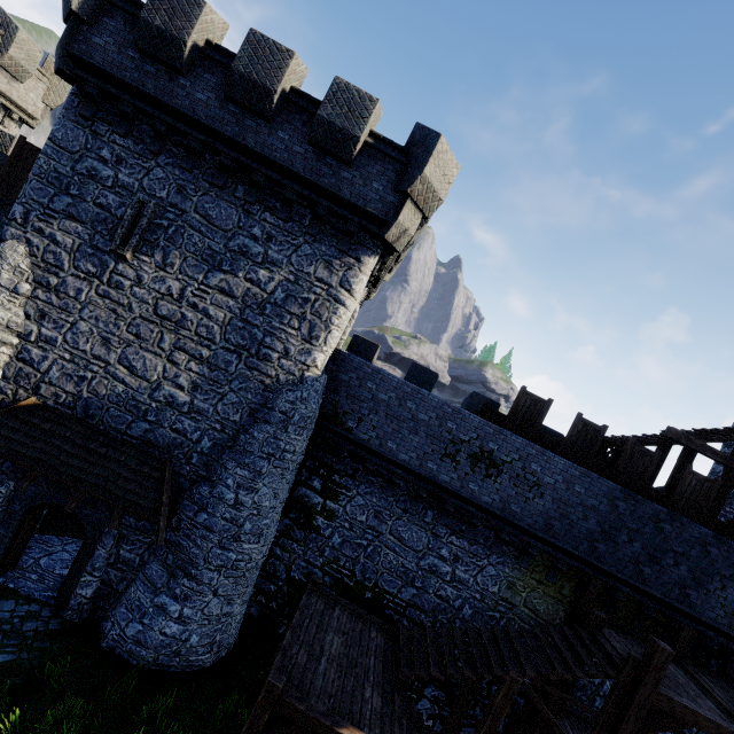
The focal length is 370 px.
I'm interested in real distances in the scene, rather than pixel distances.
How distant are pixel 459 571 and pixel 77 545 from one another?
44.5ft

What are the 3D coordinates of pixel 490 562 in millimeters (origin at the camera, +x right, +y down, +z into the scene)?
(4181, 6631, 12445)

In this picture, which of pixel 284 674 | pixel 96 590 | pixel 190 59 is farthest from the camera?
pixel 96 590

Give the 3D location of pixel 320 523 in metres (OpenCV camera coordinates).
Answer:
(-1.64, 5.53, 12.97)

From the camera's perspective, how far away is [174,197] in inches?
419

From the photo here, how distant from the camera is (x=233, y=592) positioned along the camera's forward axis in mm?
10719

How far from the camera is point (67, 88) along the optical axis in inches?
770

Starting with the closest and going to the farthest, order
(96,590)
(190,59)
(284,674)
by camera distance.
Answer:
(284,674) → (190,59) → (96,590)

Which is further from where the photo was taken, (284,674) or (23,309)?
(23,309)

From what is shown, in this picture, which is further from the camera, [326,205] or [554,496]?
[554,496]

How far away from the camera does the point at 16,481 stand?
10516 mm

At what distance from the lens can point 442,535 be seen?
12617 millimetres

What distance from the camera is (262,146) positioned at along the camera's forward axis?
1031 cm

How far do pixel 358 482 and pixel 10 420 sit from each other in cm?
1021

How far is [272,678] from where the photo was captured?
754 cm

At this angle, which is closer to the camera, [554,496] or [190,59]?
[190,59]

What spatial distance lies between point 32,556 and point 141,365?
763 centimetres

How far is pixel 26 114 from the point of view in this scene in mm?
18797

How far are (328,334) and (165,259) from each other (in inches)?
204

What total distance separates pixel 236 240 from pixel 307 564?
11063mm

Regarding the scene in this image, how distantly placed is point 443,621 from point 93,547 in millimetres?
11296

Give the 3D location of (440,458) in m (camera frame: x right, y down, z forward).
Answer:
(2.47, 3.04, 12.24)

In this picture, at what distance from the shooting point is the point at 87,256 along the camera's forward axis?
10523 mm
